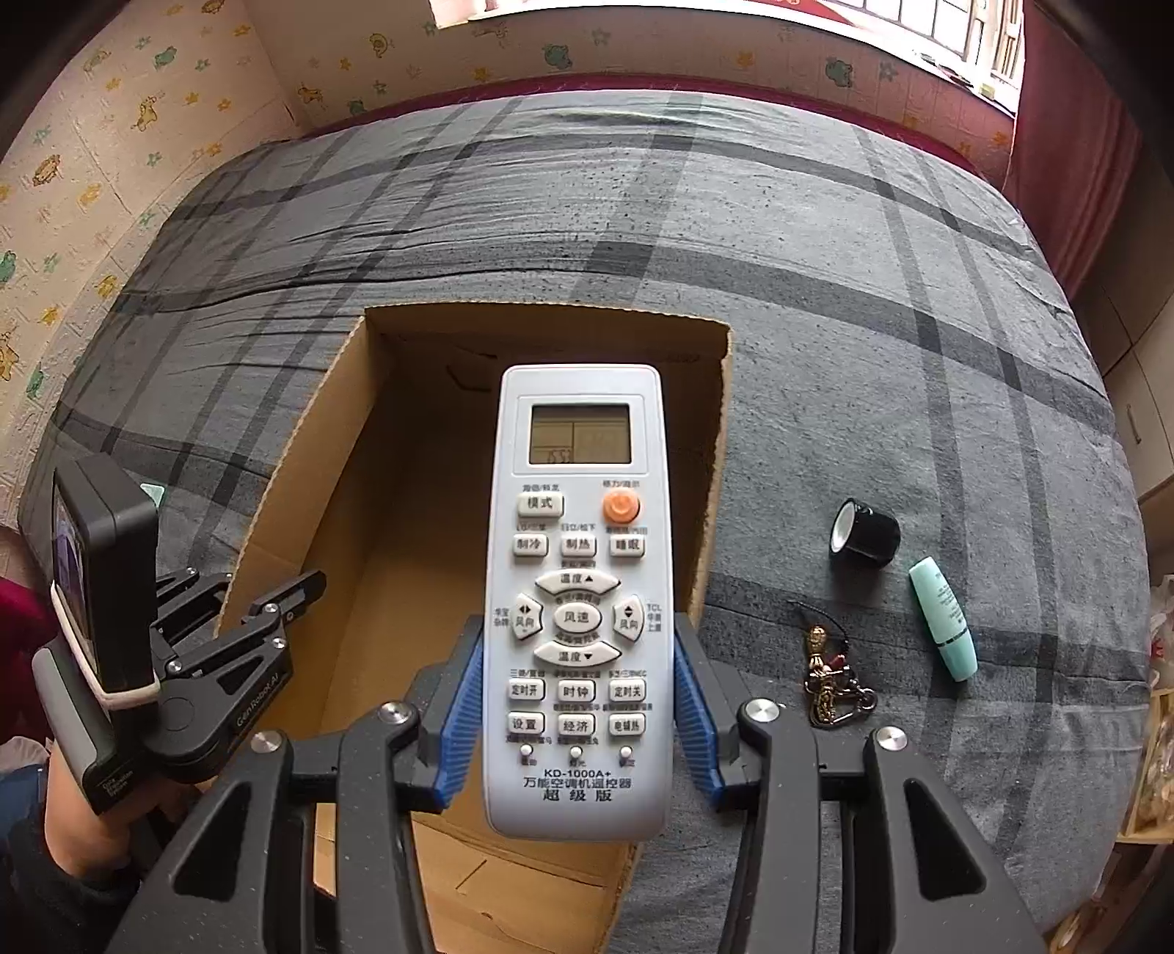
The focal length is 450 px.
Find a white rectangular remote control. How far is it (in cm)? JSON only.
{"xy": [577, 756], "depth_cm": 9.5}
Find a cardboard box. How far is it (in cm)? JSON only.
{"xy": [376, 494], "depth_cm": 28.4}
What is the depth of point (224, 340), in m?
0.431
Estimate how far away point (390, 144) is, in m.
0.574
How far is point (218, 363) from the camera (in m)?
0.412
